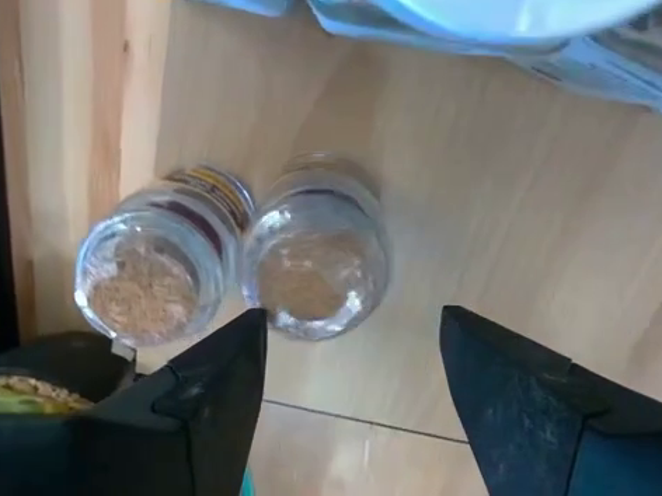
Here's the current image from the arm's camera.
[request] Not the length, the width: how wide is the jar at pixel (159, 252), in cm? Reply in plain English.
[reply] A grasp on the jar at pixel (159, 252) requires a jaw opening of about 3.5 centimeters.
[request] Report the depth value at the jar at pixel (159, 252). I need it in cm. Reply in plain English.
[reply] In camera coordinates, the jar at pixel (159, 252) has a depth of 10.8 centimeters.
